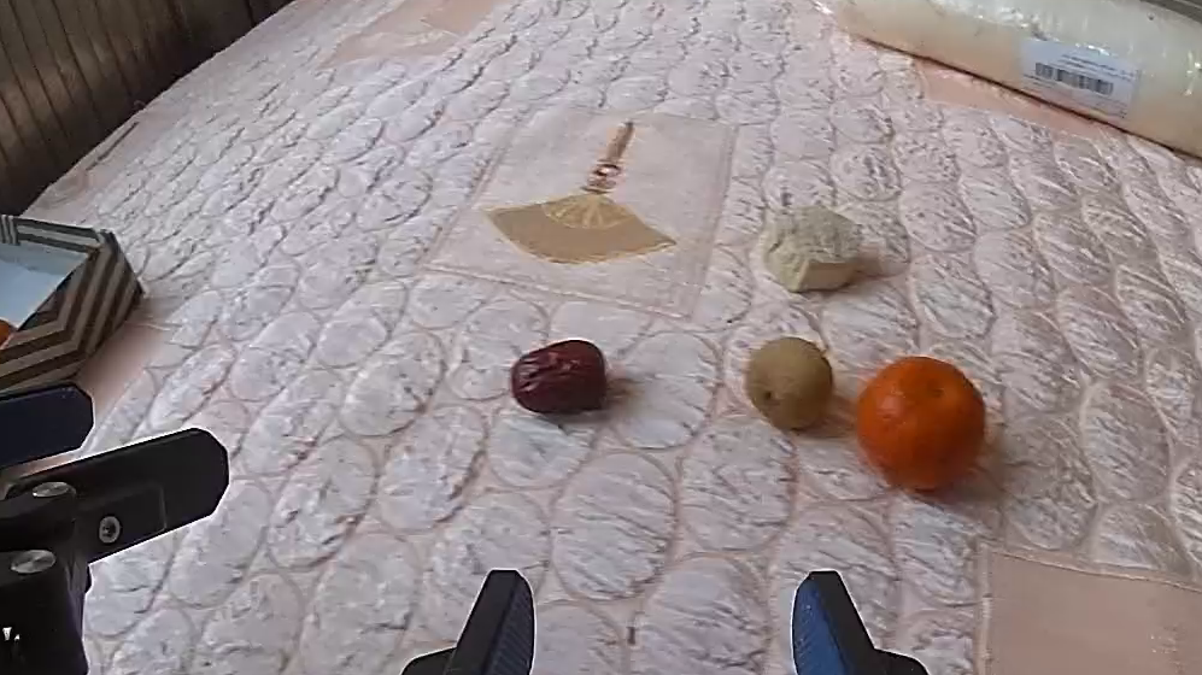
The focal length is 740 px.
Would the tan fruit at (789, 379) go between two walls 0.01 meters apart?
no
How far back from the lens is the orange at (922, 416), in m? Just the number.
0.173
